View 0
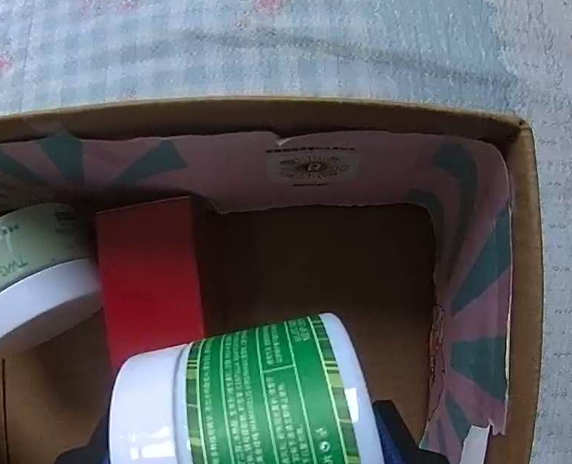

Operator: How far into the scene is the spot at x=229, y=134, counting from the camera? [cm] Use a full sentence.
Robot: From the viewpoint of this photo, the spot at x=229, y=134 is 12.5 centimetres away.
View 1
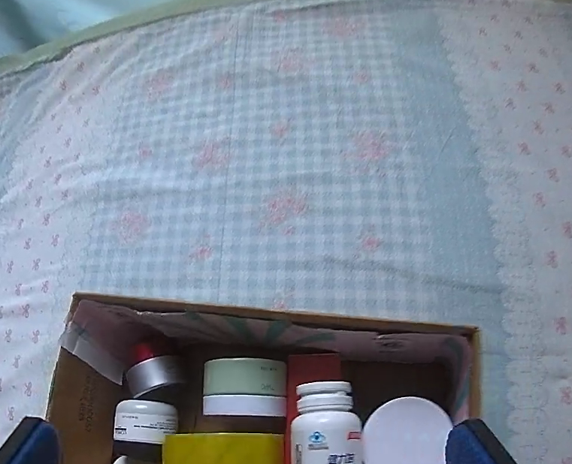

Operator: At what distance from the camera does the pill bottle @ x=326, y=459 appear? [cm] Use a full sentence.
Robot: The camera's distance to the pill bottle @ x=326, y=459 comes out to 27.0 centimetres.
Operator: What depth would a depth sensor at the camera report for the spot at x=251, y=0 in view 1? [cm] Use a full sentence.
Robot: Seen from the camera, the spot at x=251, y=0 in view 1 lies at a depth of 61.8 centimetres.
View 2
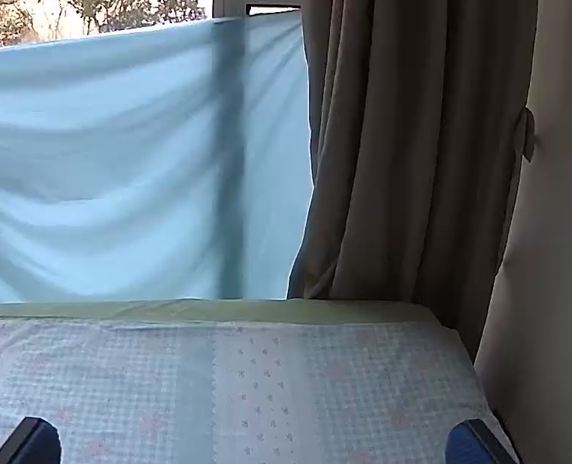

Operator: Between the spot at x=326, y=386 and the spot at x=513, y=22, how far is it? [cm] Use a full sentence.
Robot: From the spot at x=513, y=22 to the spot at x=326, y=386 it is 83.4 centimetres.
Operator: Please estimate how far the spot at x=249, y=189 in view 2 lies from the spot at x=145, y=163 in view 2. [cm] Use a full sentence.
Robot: The distance separating the spot at x=249, y=189 in view 2 and the spot at x=145, y=163 in view 2 is roughly 27.1 centimetres.
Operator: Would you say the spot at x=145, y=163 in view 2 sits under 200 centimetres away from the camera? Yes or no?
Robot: Yes.
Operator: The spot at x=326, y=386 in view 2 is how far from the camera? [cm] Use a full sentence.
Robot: The camera sees the spot at x=326, y=386 in view 2 at a depth of 82.1 centimetres.
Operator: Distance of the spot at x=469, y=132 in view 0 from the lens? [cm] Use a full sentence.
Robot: The spot at x=469, y=132 in view 0 is at a depth of 11.8 centimetres.
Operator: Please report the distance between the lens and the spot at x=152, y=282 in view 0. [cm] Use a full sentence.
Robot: In camera coordinates, the spot at x=152, y=282 in view 0 has a depth of 17.1 centimetres.
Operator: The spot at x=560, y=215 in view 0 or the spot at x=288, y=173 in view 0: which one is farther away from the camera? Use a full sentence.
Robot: Of the spot at x=560, y=215 in view 0 and the spot at x=288, y=173 in view 0, the more remote from the camera is the spot at x=560, y=215 in view 0.
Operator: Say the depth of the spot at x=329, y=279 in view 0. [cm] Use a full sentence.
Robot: From the lens, the spot at x=329, y=279 in view 0 is about 20.2 centimetres away.
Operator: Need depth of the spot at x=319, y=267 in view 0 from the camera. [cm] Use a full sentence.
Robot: The scene depth at the spot at x=319, y=267 in view 0 is 20.3 centimetres.
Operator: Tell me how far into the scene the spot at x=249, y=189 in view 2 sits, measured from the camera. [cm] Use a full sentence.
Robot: The estimated depth of the spot at x=249, y=189 in view 2 from the camera is 117.3 centimetres.
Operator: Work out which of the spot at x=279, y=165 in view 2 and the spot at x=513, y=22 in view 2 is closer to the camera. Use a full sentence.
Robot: Between the spot at x=279, y=165 in view 2 and the spot at x=513, y=22 in view 2, the lens is nearest to the spot at x=513, y=22 in view 2.
